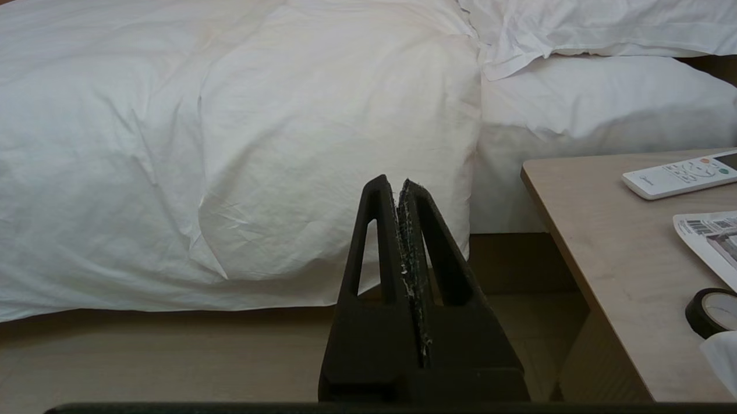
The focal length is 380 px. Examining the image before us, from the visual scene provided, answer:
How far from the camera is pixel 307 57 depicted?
0.54m

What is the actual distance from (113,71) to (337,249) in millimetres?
533

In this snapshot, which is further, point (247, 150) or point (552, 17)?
point (552, 17)

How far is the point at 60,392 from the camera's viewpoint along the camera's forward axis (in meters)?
0.84

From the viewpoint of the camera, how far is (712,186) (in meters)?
0.48

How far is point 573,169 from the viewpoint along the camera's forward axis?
529 millimetres

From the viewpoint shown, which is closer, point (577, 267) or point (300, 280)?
point (577, 267)

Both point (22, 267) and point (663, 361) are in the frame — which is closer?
point (663, 361)

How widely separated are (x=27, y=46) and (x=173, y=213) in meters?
0.61

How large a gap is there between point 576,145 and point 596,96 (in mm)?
78

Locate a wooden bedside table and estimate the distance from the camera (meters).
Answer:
(625, 259), 0.403 meters

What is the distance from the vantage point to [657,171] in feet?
1.60

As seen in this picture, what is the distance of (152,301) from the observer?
2.365ft

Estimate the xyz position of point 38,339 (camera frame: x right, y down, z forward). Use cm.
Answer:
(-81.0, 32.5, 93.5)

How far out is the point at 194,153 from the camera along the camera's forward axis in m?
0.60

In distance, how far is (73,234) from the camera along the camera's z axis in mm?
649

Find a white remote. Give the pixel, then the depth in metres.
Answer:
[677, 174], 0.482 metres

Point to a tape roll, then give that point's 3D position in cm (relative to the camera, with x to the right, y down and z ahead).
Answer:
[715,311], at (30.2, 9.2, 32.7)

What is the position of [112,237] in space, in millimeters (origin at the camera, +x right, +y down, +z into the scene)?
(-440, 52, 652)

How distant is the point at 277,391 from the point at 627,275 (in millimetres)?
699
